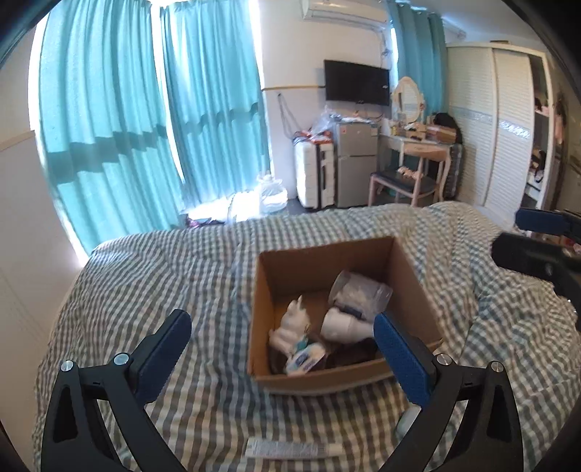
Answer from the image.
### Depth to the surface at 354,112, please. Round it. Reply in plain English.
The depth is 184 cm.

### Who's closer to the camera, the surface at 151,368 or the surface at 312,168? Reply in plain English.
Closer: the surface at 151,368

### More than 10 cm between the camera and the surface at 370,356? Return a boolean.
True

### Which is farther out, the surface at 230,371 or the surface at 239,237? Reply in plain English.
It would be the surface at 239,237.

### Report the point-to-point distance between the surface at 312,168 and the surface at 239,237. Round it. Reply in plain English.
Just about 142 cm.

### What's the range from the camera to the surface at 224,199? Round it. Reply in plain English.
Approximately 228 cm.

